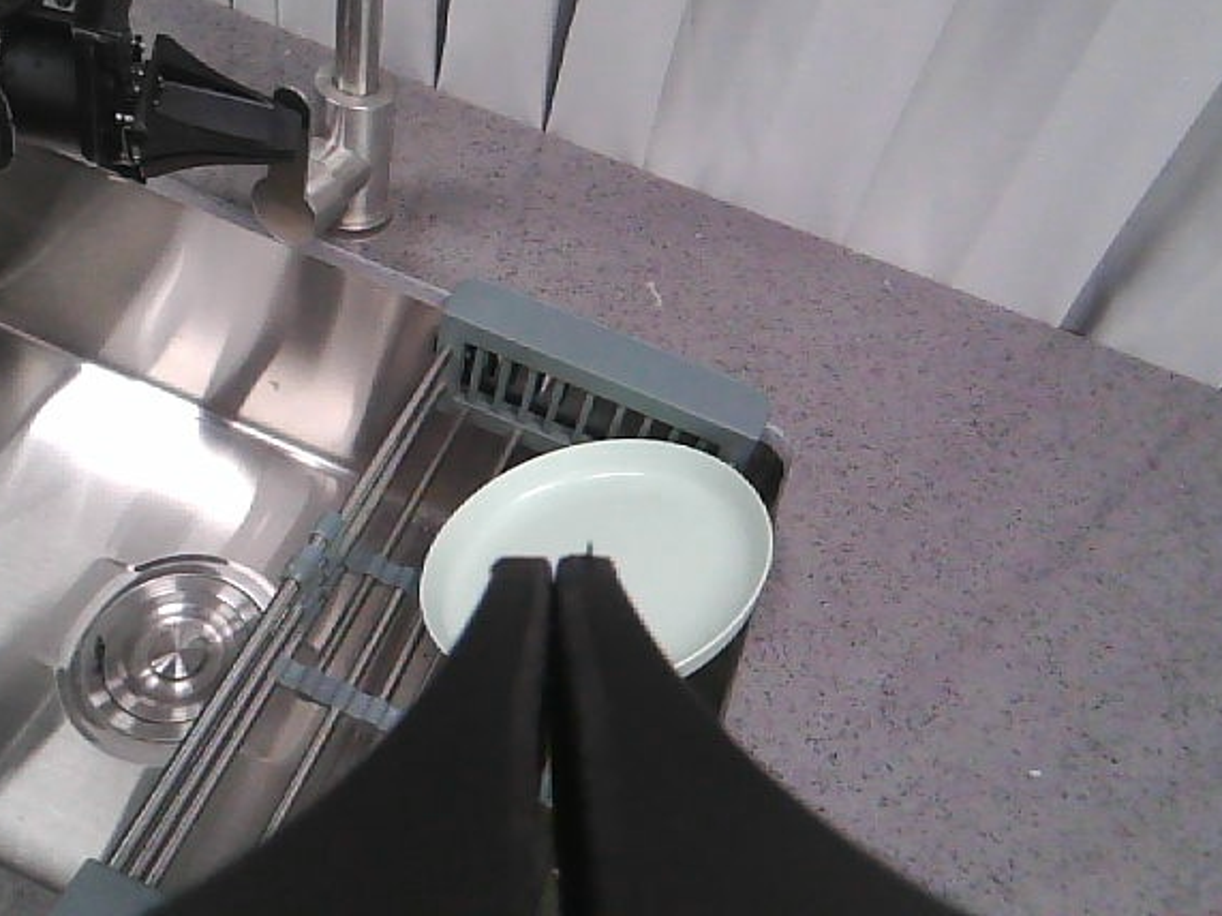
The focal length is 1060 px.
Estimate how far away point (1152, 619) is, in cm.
54.8
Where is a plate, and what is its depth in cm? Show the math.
Location: (683, 529)
Edge pixels: (438, 535), (766, 567)
Size in pixels = sqrt((766 - 438)^2 + (567 - 535)^2) = 330 px
Actual size ≈ 17.9 cm
Distance = focal length * actual size / size in pixels = 1060 * 17.9 / 330 = 57.5 cm
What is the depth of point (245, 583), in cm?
68.6
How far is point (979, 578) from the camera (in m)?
0.545
